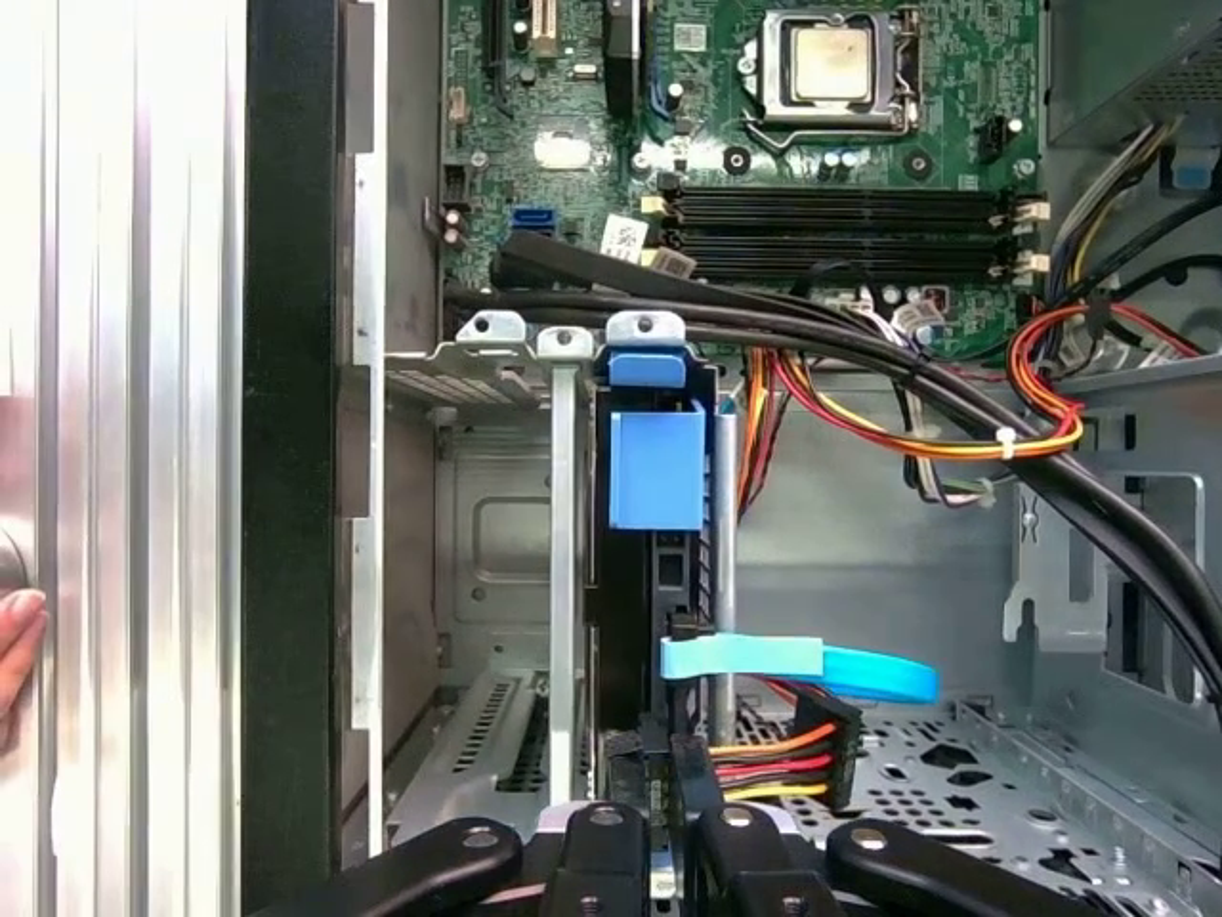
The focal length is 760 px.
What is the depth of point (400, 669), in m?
0.248
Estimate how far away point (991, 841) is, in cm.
21.3
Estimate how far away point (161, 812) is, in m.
0.328
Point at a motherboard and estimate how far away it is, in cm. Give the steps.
Position in the image: (783, 138)
Edges: (445, 178), (1039, 178)
Size in the image = 1039 - 445 = 594 px
True size ≈ 24.3 cm
Distance from the camera = focal length × true size / size in the image = 760 × 24.3 / 594 = 31.1 cm
